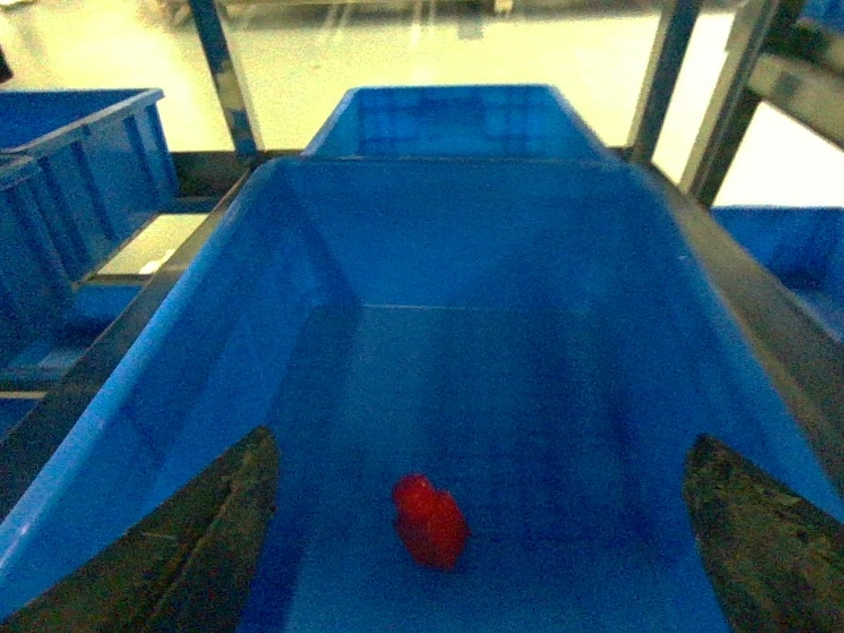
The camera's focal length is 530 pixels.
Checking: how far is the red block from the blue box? 0.176 metres
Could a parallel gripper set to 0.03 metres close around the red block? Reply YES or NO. NO
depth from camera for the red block 0.317 metres
